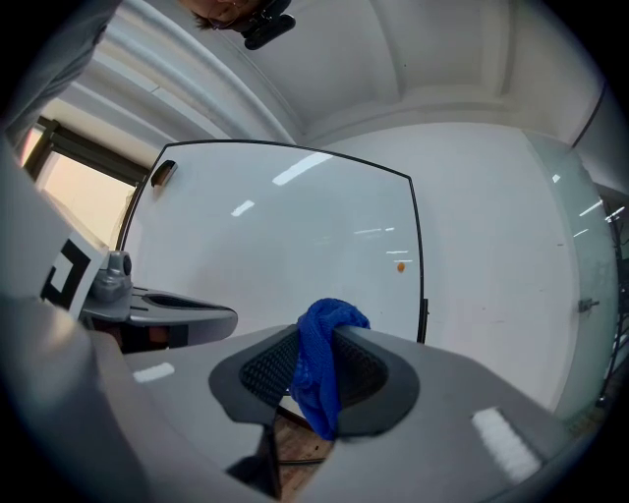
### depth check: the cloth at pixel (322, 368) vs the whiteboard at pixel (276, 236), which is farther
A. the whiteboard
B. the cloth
A

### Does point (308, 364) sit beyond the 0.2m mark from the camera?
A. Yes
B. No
B

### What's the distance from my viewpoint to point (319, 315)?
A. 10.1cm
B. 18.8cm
A

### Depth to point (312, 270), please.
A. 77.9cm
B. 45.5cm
B

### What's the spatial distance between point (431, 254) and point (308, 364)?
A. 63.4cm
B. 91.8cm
B

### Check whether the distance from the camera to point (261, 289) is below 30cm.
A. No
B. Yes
A

